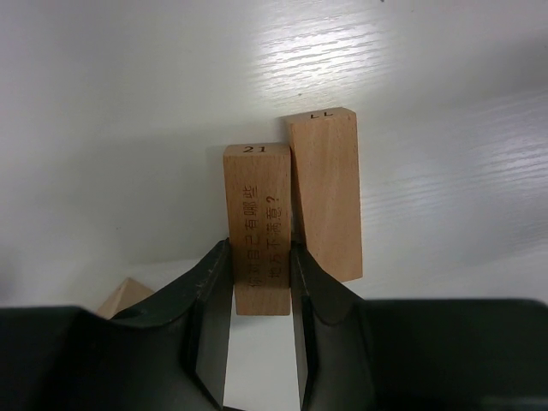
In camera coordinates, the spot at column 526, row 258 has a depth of 0.179 m.
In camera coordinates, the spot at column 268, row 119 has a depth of 0.129 m.
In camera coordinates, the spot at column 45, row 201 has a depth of 0.130 m.
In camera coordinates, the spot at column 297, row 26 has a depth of 0.118 m.
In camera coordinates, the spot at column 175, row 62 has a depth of 0.117 m.
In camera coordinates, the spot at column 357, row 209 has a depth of 0.135 m.
